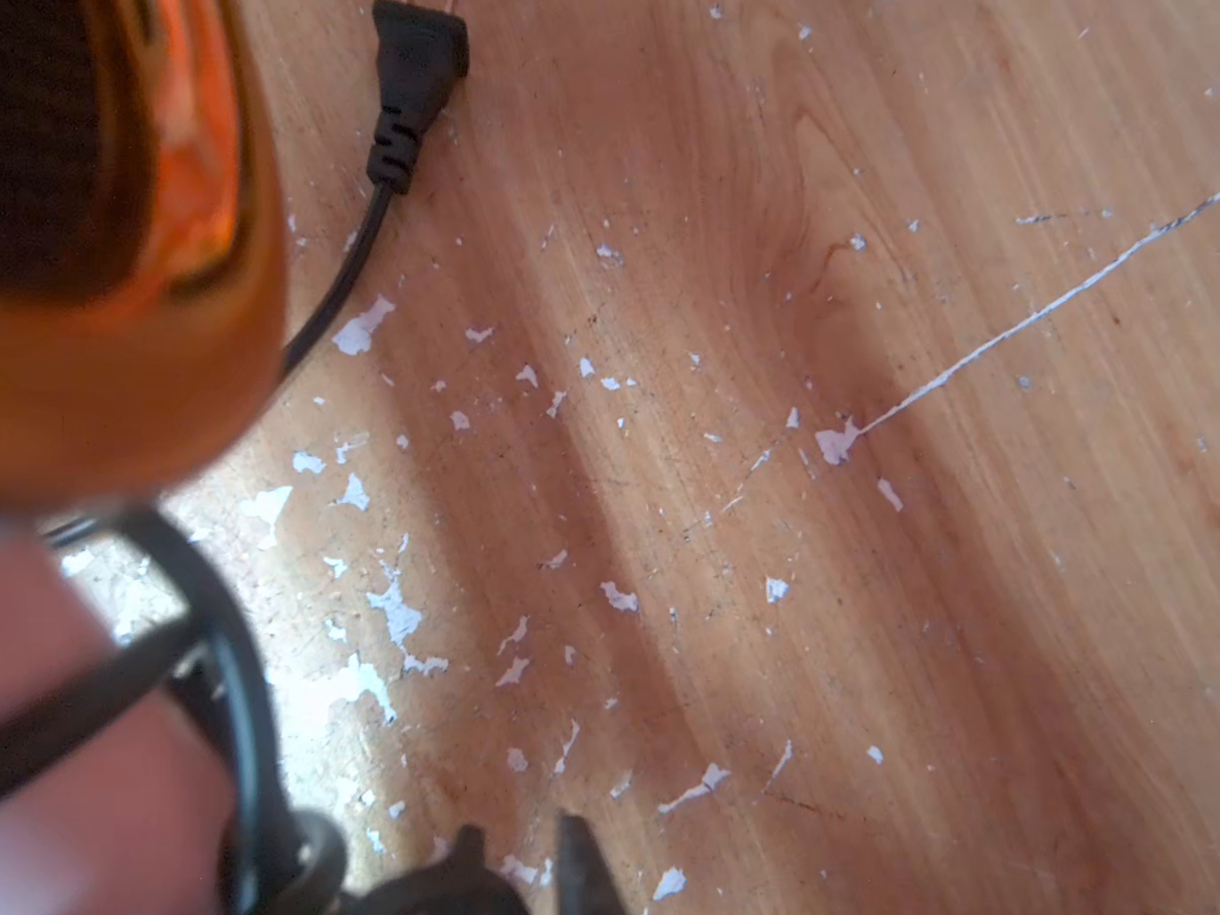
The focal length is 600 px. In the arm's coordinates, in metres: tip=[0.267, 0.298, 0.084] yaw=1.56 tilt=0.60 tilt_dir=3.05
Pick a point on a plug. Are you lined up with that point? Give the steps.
Plug: at (425, 37)
Where the gripper would land, going straight down: (511, 746)
Offset right in the picture ≈ -0.026 m
Offset up in the picture ≈ 0.180 m
Picture right, in the arm's axes = (cos(yaw), sin(yaw)) = (cos(1.56), sin(1.56)) = (0.011, 1.000)
Picture up, in the arm's axes = (-sin(yaw), cos(yaw)) = (-1.000, 0.011)
Move = offset right * picture right + offset up * picture up = -0.026 * (0.011, 1.000) + 0.180 * (-1.000, 0.011) = (-0.180, -0.024) m
Target = tip + move = (0.267, 0.298) + (-0.180, -0.024) = (0.087, 0.274) m
Length of the move = sqrt((-0.180)^2 + (-0.024)^2) = 0.182 m
Lined up (within 0.02 m)? 0.182 >= 0.02, so no
